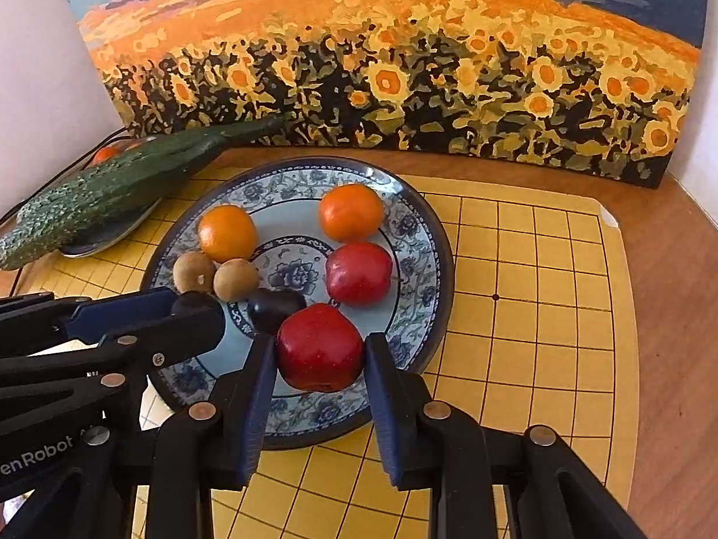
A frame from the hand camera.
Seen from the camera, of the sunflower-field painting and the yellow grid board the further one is the sunflower-field painting.
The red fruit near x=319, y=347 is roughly 0.028 m across.
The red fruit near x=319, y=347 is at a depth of 0.109 m.
